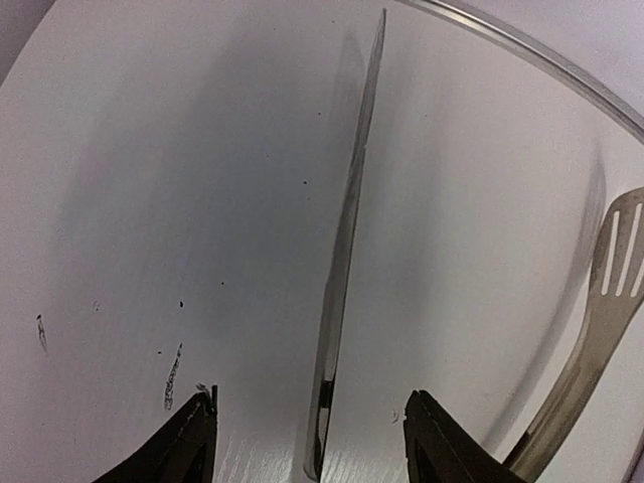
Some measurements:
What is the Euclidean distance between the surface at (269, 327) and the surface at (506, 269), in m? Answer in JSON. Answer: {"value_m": 0.097}
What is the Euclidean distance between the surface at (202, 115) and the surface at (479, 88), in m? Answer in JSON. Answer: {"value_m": 0.122}
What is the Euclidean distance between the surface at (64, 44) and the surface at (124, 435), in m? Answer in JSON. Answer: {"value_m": 0.189}
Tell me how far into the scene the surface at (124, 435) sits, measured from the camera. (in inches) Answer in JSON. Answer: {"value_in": 4.2}
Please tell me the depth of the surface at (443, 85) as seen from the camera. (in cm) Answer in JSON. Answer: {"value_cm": 13.4}
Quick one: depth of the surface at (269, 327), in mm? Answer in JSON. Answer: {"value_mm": 117}
